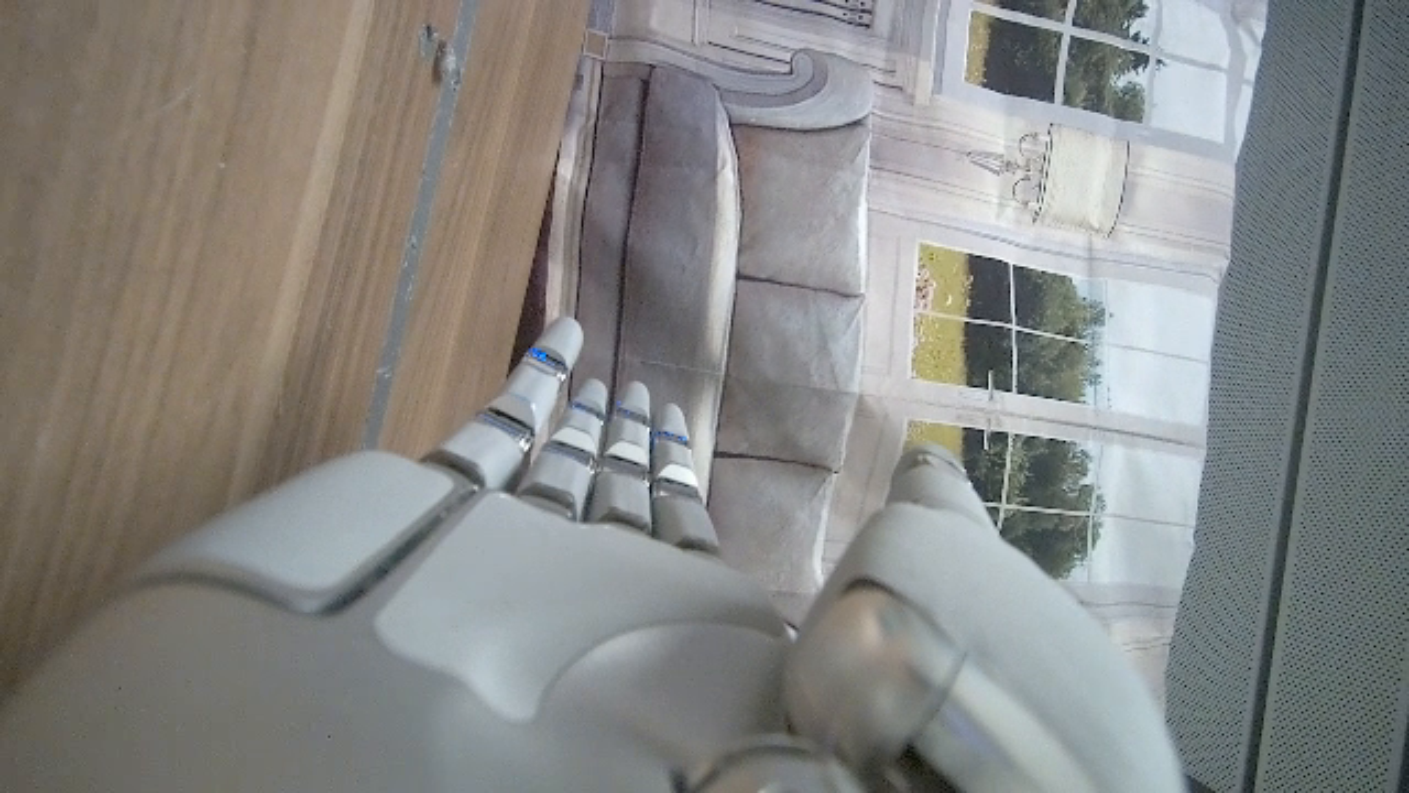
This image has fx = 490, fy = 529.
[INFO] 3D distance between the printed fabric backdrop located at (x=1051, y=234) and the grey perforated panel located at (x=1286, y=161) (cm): 81.2
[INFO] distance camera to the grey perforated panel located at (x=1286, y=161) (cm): 94.6
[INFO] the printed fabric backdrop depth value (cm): 60.1
